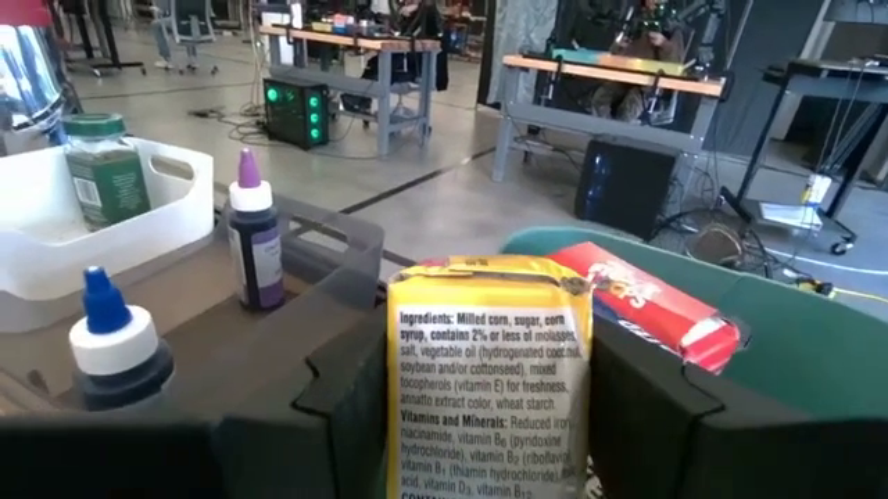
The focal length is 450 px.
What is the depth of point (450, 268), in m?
0.092
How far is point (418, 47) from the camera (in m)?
3.389
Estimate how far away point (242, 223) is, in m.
0.316
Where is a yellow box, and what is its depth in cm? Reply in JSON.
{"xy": [486, 381], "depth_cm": 8.4}
